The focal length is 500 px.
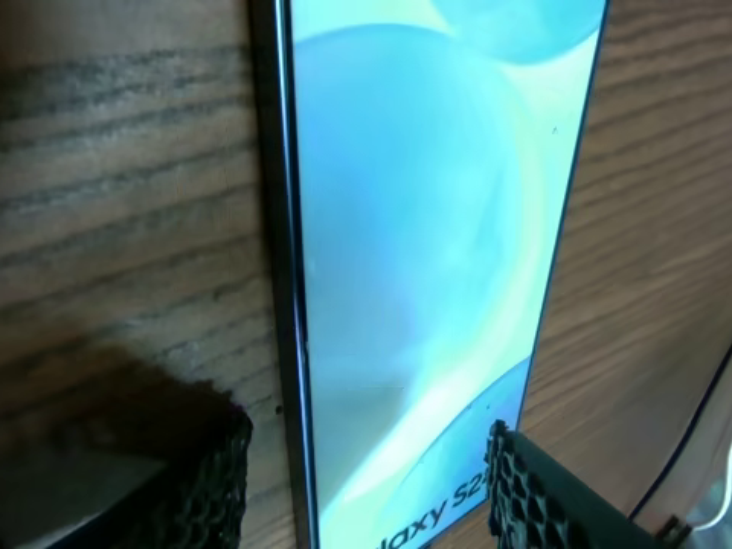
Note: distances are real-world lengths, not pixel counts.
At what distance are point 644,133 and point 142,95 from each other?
14.3 centimetres

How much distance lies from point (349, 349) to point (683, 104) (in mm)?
141

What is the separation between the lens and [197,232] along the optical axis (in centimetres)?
7.7

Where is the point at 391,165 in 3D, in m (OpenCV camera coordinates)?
(0.004, -0.018, 0.083)

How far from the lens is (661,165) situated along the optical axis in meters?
0.17

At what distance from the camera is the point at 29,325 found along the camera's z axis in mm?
68

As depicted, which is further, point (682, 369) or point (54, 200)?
point (682, 369)

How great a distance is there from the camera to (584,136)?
0.13m

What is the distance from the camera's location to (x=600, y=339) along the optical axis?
0.635ft

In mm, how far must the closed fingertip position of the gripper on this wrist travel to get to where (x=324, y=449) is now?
13

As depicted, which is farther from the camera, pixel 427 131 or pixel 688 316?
pixel 688 316

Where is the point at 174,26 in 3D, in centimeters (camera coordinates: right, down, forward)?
(-2.5, -3.2, 6.4)

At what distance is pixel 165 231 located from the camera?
7.4 centimetres

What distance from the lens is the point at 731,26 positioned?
0.516 feet

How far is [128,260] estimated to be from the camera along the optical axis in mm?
72

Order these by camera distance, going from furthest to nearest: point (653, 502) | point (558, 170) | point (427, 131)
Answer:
1. point (653, 502)
2. point (558, 170)
3. point (427, 131)

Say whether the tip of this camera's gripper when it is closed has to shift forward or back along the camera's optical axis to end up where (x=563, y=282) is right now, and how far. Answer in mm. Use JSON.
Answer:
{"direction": "forward", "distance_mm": 61}

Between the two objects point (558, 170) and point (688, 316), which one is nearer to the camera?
point (558, 170)

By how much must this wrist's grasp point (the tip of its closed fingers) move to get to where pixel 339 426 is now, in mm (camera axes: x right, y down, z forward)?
(-5, -2, 8)

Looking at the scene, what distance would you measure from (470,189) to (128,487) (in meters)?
0.08

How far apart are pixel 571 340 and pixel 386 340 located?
0.340ft

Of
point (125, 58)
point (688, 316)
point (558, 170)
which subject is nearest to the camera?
point (125, 58)

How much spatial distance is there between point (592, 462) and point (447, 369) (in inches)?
7.32

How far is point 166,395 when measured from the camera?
3.34 inches

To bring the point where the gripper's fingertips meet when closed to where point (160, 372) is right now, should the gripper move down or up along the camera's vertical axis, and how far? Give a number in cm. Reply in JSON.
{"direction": "up", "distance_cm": 1.8}

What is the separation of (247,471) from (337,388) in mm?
28

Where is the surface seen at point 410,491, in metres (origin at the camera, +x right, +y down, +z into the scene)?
(0.012, 0.058, 0.133)
